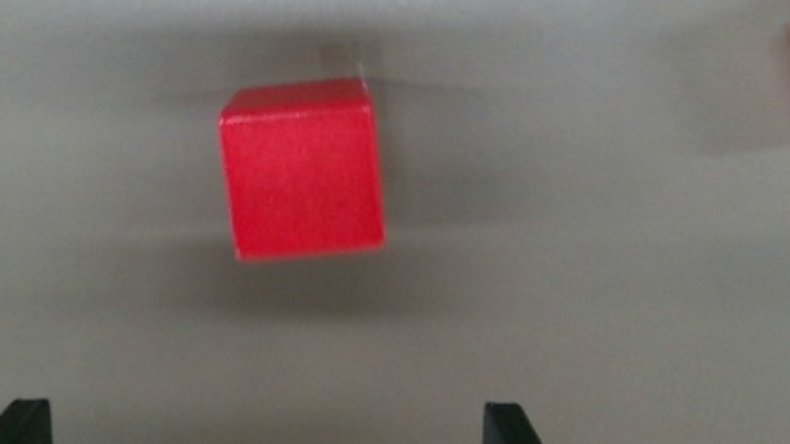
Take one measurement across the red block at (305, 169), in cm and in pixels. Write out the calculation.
True size ~ 4.9 cm
Endpoints: (226, 177), (376, 162)
Apparent size = sqrt((376 - 226)**2 + (177 - 162)**2) = 151 px
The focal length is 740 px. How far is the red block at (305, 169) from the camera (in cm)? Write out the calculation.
Distance = focal length * true size / apparent size = 740 * 4.9 / 151 = 24.0 cm
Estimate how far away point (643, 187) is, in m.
0.292
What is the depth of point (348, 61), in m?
0.282
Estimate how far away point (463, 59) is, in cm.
28.1
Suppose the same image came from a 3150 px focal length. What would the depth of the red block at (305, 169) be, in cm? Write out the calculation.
Distance = focal length * true size / apparent size = 3150 * 4.9 / 151 = 102.2 cm
